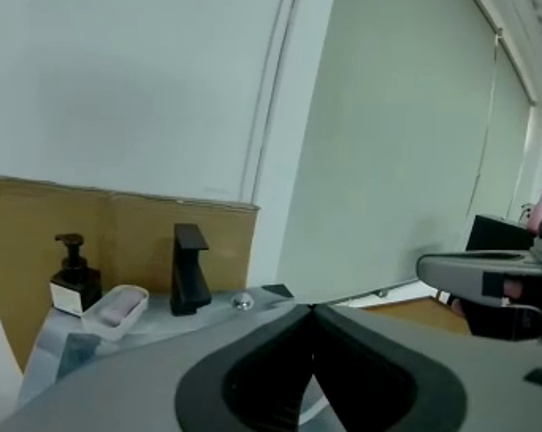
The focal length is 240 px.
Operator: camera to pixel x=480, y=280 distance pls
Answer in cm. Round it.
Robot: 14 cm
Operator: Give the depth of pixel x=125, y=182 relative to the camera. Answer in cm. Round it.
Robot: 45 cm
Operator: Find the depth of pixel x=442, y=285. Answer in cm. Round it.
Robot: 16 cm
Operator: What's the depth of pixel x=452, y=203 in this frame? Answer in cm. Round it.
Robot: 137 cm
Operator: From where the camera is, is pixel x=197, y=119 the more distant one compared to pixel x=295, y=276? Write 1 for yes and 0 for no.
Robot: 0
